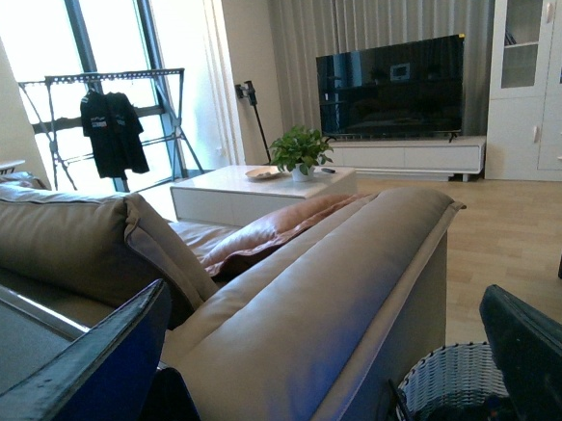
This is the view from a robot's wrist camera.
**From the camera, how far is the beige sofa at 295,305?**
Roughly 55.8 cm.

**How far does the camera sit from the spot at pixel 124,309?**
Roughly 8.3 cm.

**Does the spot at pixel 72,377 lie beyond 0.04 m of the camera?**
Yes.

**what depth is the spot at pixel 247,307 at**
Roughly 58.2 cm.

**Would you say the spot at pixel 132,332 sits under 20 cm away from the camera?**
Yes.

